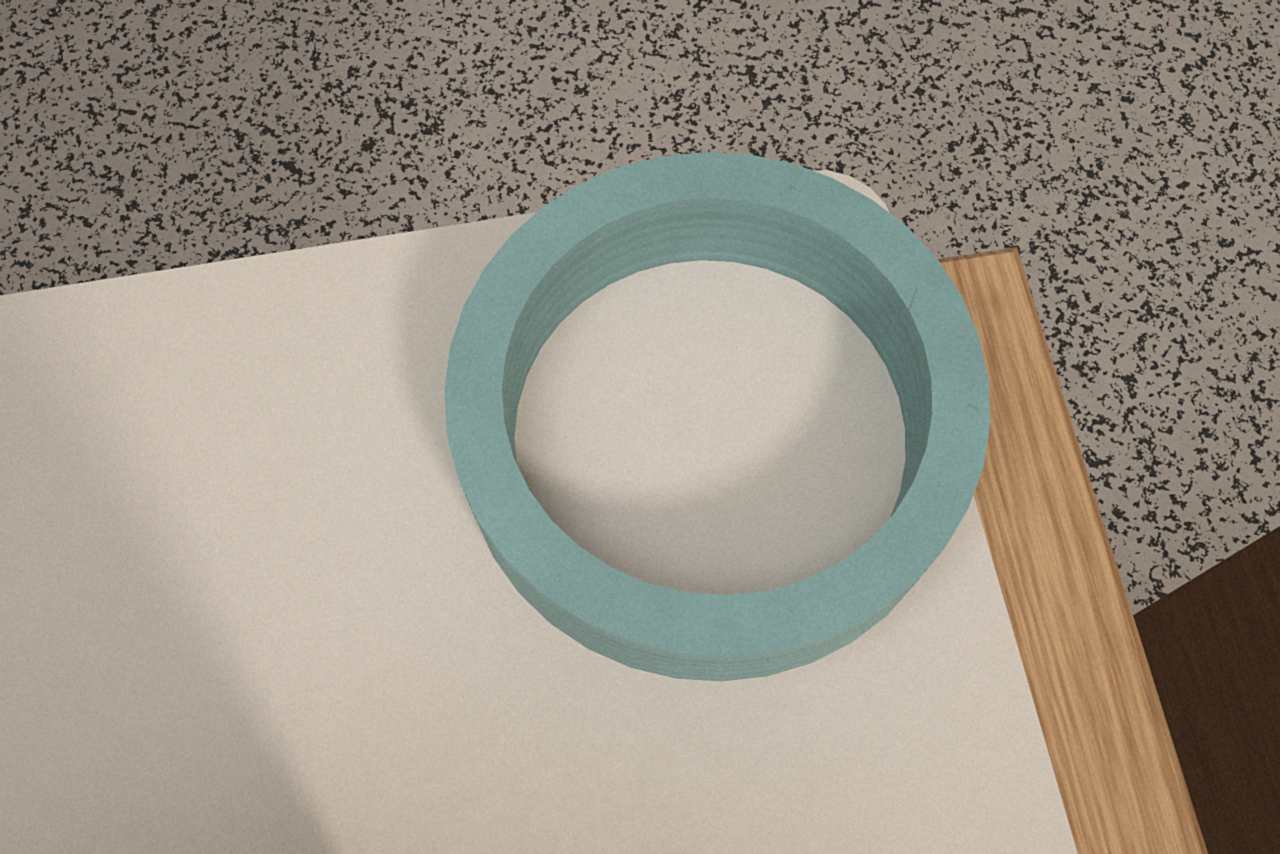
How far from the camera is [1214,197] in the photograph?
51.87 inches

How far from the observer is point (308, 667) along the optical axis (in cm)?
22.7

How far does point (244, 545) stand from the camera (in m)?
0.235

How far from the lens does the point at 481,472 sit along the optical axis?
215mm

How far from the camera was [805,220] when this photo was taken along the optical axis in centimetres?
23.4

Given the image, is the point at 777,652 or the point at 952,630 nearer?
the point at 777,652

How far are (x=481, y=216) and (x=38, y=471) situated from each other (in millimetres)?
1096

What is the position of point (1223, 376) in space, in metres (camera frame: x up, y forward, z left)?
(0.050, 1.243, -0.581)

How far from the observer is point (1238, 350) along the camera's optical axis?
4.111 feet

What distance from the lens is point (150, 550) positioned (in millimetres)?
235

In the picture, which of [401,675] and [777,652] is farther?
[401,675]

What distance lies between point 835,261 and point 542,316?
0.057 metres

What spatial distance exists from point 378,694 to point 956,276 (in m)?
0.140

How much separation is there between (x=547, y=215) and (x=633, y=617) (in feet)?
0.255

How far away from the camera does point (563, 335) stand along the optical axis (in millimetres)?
251

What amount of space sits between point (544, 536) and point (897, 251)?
84mm

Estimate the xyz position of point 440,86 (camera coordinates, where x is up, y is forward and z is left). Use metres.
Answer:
(0.374, 1.370, 0.219)

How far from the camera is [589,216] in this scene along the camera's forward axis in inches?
9.17

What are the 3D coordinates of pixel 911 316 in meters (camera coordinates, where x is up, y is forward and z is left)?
(0.020, 0.226, -0.049)
